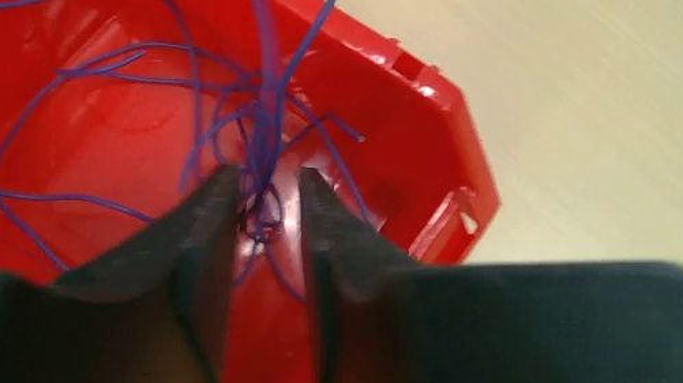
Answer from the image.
Is the robot's tool lined up with the small red plastic bin located at [113, 142], allowing 50 mm of error? (yes/no) no
remaining end effector advance to the small red plastic bin located at [113, 142]? 40 mm
